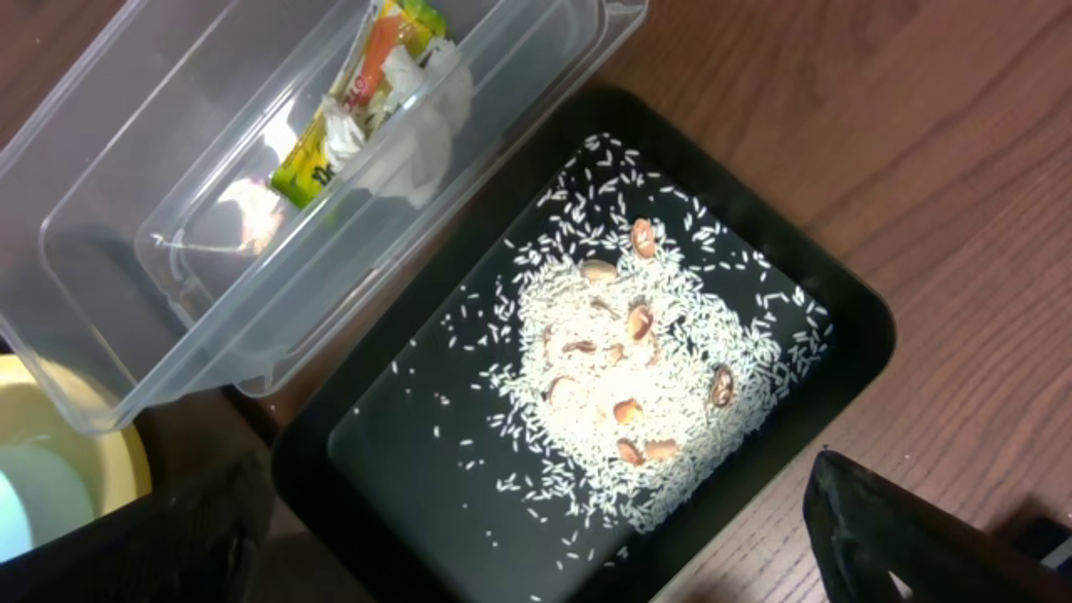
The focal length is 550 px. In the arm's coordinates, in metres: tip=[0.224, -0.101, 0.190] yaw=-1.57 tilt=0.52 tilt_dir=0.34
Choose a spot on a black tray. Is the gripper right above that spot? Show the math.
Black tray: pixel (386, 478)
Going straight down, the gripper lands at: (601, 386)
Offset right in the image ≈ -0.123 m
Offset up in the image ≈ -0.056 m
Image right, in the arm's axes = (cos(yaw), sin(yaw)) = (cos(-1.57), sin(-1.57)) = (0.001, -1.000)
Image up, in the arm's axes = (-sin(yaw), cos(yaw)) = (1.000, 0.001)
Move = offset right × image right + offset up × image up = -0.123 × (0.001, -1.000) + (-0.056) × (1.000, 0.001) = (-0.056, 0.123) m
Goal = tip + move = (0.224, -0.101) + (-0.056, 0.123) = (0.168, 0.022) m
Distance to move = √((-0.056)² + 0.123²) = 0.135 m
Lined up (within 0.02 m)? 0.135 ≥ 0.02, so no
